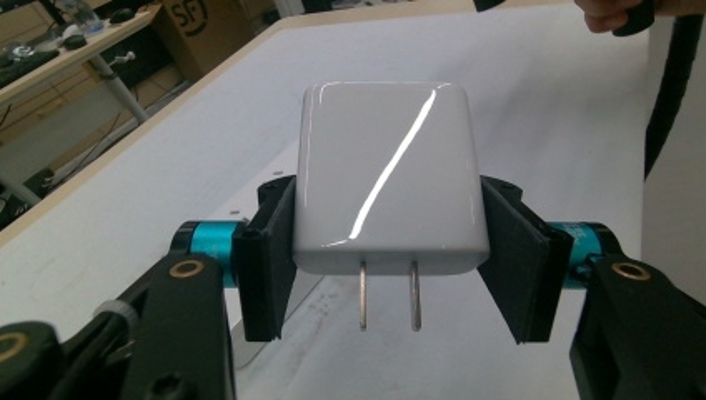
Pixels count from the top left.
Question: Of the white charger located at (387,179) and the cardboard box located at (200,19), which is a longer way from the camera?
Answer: the cardboard box

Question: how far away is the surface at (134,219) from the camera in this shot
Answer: 32.6cm

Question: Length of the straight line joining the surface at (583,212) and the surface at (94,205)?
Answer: 42.3cm

